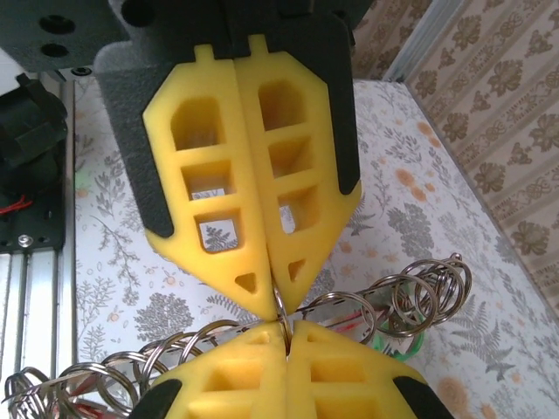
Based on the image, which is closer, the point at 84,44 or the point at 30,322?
the point at 84,44

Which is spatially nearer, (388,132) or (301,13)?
(301,13)

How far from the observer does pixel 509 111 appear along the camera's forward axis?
0.66m

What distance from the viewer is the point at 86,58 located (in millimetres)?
90

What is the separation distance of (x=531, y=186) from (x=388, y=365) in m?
0.72

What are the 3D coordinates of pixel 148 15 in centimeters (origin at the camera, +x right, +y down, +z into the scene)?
(-2.6, -3.7, 6.5)

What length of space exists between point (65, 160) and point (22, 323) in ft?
0.70

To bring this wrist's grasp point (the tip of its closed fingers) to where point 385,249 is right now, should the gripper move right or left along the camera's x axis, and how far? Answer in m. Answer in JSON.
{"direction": "right", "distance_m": 0.164}

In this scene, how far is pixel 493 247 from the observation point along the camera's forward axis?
0.62 metres

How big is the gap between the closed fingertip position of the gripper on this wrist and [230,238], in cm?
38.3

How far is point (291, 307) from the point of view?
3.37 inches

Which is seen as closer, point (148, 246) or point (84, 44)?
point (84, 44)

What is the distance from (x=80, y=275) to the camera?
38.8cm

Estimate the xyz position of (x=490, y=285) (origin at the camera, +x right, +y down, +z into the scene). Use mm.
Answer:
(353, 128, 571)

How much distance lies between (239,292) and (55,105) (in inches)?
14.67

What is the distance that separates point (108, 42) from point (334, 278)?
44.2 cm

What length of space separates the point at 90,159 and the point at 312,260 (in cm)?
47.9

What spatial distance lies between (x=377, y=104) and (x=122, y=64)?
2.494 feet

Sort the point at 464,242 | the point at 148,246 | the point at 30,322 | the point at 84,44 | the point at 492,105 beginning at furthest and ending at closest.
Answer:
1. the point at 492,105
2. the point at 464,242
3. the point at 148,246
4. the point at 30,322
5. the point at 84,44

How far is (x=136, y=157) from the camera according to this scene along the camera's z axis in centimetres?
6.8

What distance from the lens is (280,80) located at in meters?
0.07

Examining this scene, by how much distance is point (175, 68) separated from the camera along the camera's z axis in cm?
6.6

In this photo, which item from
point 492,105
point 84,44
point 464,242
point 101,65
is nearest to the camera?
point 101,65

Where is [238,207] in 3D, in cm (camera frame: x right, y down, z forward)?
(-1.0, 0.0, 7.5)

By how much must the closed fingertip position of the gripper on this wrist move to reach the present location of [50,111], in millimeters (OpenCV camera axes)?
(-236, -135, 248)

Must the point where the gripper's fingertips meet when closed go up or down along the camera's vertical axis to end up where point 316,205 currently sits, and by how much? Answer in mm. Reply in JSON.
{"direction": "up", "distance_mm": 36}

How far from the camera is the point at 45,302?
364 millimetres
